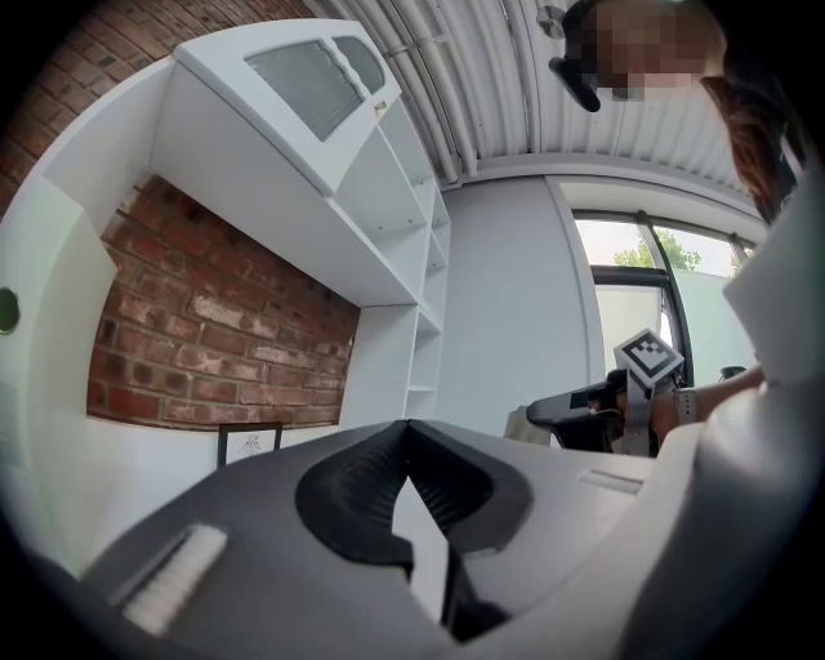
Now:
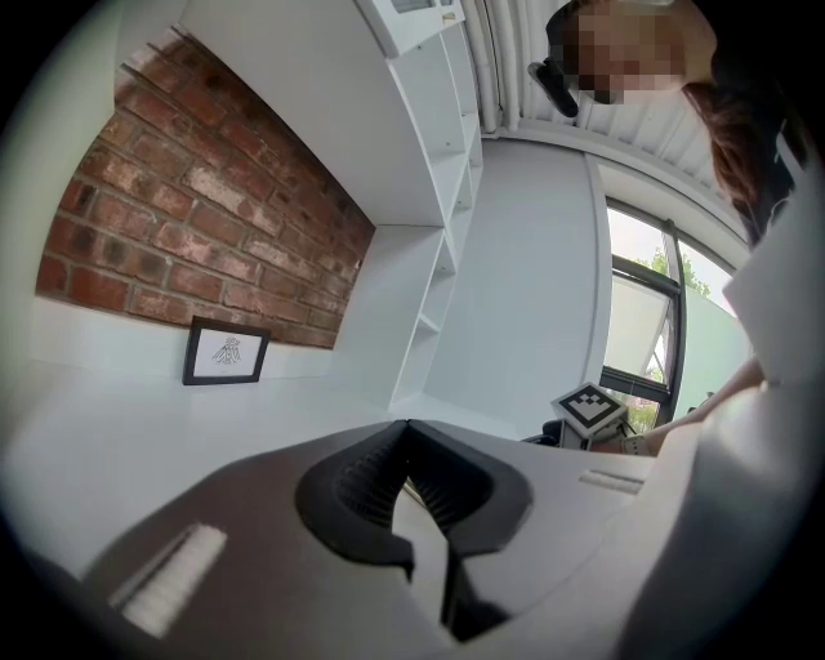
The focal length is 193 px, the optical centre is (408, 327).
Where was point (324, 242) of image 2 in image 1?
[317, 333]
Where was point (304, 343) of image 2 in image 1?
[313, 421]
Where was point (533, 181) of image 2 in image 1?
[500, 219]
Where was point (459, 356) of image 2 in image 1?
[462, 404]
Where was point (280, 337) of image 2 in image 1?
[291, 420]
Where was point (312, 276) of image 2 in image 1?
[311, 363]
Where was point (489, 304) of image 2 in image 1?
[481, 349]
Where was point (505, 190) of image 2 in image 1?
[477, 234]
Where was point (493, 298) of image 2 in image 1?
[483, 342]
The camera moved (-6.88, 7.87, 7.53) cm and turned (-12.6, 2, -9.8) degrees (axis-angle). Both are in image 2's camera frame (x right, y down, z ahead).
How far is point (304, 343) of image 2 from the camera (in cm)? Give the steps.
In image 1: (313, 421)
Lens distortion: too large to triangulate
Estimated depth ≈ 55.4 cm
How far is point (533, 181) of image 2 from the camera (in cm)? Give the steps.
In image 1: (500, 219)
Lens distortion: too large to triangulate
Estimated depth ≈ 104.0 cm
